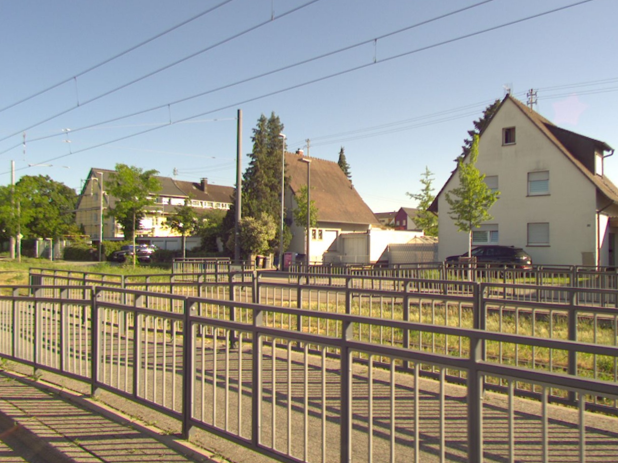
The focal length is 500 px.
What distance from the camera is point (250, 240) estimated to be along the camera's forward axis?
1357 inches

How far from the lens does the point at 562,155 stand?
25.6m

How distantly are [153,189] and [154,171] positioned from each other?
1.44 metres

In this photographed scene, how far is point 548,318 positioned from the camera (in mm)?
9842

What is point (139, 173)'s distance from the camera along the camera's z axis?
27.2 meters

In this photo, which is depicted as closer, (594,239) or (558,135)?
(594,239)

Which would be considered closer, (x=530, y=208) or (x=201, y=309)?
(x=201, y=309)

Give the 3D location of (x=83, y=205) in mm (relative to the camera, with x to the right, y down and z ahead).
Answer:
(-31471, -3485, 70236)

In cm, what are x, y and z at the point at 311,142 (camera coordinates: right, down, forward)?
(26, -791, 4556)

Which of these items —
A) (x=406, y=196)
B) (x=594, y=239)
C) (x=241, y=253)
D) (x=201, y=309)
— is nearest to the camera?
(x=201, y=309)

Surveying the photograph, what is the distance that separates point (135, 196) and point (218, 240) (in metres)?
19.0

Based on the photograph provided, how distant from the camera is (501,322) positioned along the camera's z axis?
9625mm

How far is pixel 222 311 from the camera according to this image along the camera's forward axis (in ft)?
37.5

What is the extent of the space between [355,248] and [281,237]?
33.7 ft

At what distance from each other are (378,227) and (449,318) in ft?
118

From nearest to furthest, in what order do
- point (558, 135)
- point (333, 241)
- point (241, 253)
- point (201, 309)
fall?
point (201, 309)
point (558, 135)
point (241, 253)
point (333, 241)

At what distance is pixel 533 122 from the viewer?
87.2ft

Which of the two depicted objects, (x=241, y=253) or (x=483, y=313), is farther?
(x=241, y=253)

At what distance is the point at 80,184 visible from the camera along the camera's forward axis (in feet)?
223

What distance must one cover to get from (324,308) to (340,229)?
2979 cm

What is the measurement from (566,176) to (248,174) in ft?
70.2

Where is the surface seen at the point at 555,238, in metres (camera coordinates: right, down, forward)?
(12.93, 0.35, 25.71)

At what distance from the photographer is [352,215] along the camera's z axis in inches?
1672
